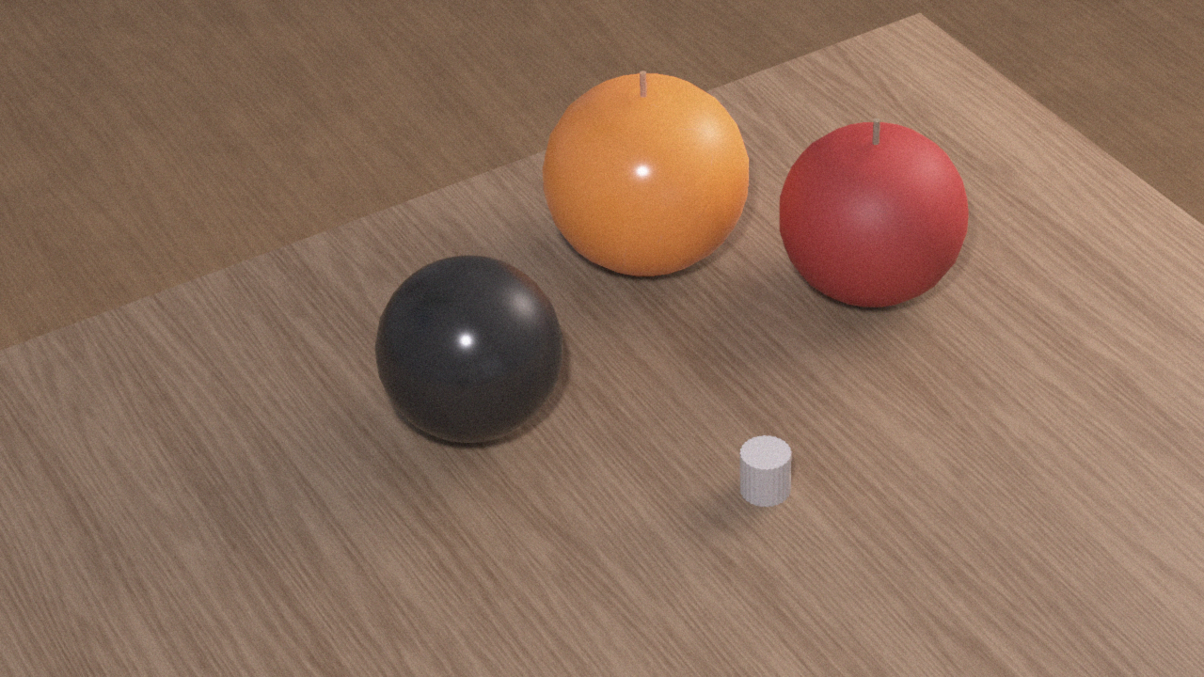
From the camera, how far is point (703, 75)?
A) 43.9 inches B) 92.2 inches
B
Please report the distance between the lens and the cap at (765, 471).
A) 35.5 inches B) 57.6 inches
A
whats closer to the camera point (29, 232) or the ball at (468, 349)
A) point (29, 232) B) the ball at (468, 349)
B
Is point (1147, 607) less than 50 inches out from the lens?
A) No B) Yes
B
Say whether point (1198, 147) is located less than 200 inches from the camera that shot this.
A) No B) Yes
B
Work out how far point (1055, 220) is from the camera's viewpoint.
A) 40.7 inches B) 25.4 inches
A
